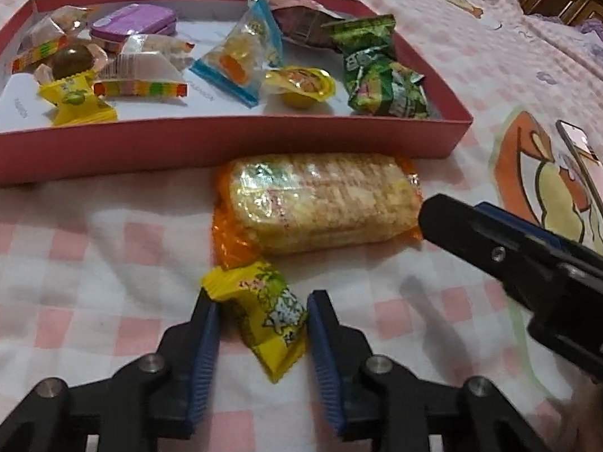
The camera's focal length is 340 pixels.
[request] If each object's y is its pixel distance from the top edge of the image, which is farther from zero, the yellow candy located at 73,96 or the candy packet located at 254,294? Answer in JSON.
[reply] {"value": "the candy packet"}
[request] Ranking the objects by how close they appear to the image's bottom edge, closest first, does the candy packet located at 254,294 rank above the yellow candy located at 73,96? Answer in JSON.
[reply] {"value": "yes"}
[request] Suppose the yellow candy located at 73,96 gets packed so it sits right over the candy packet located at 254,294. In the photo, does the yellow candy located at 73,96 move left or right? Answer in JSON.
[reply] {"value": "right"}
